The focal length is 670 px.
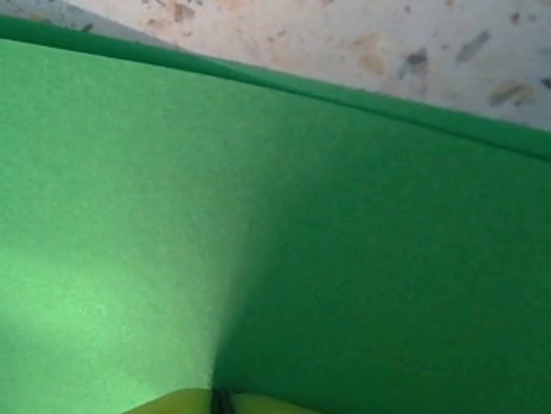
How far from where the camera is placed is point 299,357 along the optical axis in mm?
81

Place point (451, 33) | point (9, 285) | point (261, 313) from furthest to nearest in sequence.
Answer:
point (9, 285) > point (261, 313) > point (451, 33)

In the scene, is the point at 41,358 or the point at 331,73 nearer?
the point at 331,73

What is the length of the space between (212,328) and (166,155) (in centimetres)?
2.4

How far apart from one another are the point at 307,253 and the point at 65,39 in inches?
1.64

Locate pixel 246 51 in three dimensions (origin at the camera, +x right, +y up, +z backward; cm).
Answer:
(-0.3, 1.7, -7.1)

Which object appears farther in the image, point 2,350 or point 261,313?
point 2,350

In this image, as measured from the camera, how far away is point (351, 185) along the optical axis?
0.227ft

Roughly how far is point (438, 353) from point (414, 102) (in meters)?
0.03

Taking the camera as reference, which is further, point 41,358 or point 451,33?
point 41,358

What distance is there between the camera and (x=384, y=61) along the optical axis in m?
0.06

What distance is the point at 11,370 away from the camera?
118 mm

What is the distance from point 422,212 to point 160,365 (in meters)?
0.05

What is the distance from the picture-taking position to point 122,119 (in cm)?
8.1

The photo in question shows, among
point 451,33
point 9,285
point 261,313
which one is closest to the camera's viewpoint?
point 451,33

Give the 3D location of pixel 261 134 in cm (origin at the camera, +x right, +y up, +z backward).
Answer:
(-0.2, 0.8, -7.2)

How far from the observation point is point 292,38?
68mm

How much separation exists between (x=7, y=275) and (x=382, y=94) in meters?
0.07

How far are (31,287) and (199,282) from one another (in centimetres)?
3.6

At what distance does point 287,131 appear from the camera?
7.0cm

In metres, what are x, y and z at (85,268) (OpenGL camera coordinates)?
(-0.028, -0.009, -0.096)

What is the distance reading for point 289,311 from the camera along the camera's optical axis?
0.260ft

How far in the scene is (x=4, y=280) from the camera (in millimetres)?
108
